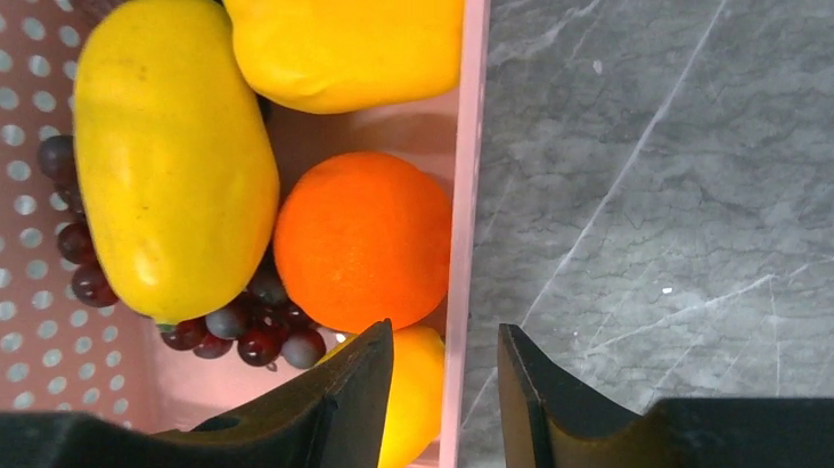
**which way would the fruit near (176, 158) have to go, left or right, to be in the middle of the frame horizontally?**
Right.

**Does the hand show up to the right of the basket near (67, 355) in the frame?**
Yes.

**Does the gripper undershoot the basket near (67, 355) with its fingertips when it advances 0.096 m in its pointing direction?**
No.

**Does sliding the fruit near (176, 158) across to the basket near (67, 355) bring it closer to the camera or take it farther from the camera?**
Farther.

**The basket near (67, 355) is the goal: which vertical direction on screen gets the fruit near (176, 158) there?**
Down.

